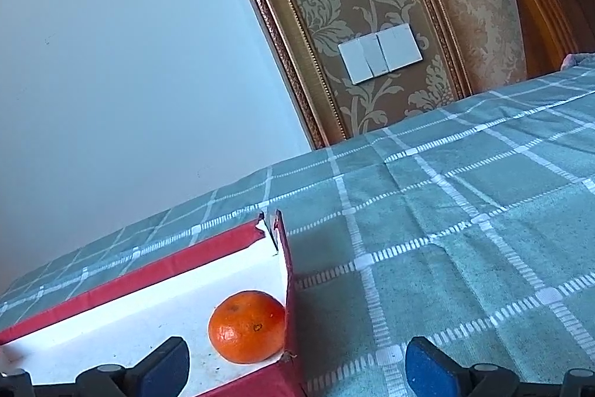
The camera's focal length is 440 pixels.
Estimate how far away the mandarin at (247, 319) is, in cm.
24.7
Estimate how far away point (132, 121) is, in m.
0.834
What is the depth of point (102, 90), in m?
0.800
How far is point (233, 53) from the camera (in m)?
0.838
